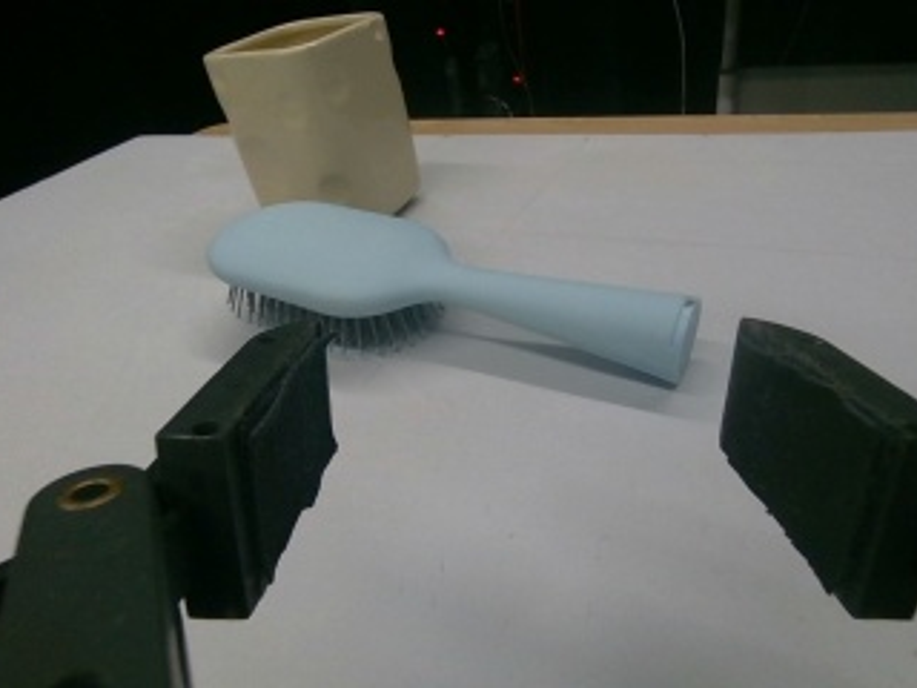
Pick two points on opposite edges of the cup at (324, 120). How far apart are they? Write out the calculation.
Real span: about 9.5 cm
Endpoints: (235, 142), (403, 102)
Apparent span = sqrt((403 - 235)^2 + (142 - 102)^2) = 173 px
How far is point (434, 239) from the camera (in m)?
0.272
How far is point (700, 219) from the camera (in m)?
0.315
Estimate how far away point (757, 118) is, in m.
0.453
